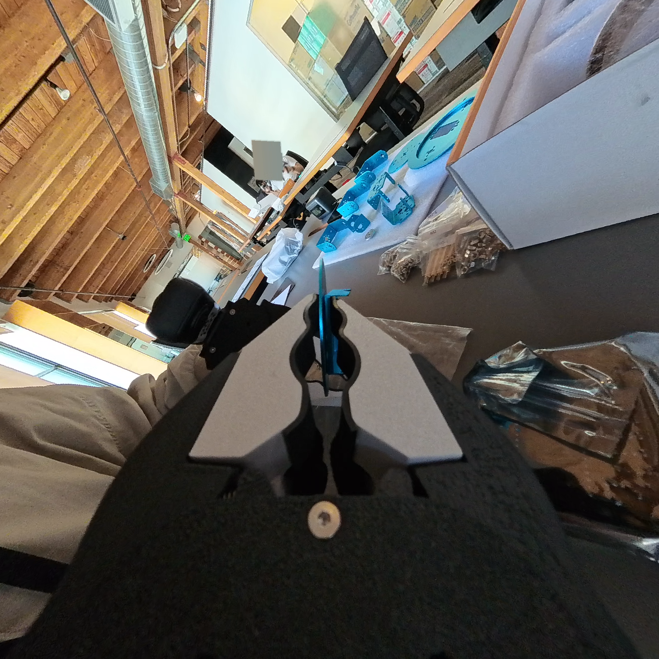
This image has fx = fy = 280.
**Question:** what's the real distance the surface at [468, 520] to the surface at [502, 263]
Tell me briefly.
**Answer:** The Euclidean distance from the surface at [468, 520] to the surface at [502, 263] measures 21.5cm.

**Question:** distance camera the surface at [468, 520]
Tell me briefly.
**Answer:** From the viewpoint of this photo, the surface at [468, 520] is 4.9cm away.

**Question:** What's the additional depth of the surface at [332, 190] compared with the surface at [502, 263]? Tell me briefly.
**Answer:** How much farther the surface at [332, 190] is than the surface at [502, 263] from the camera: 228.7cm.

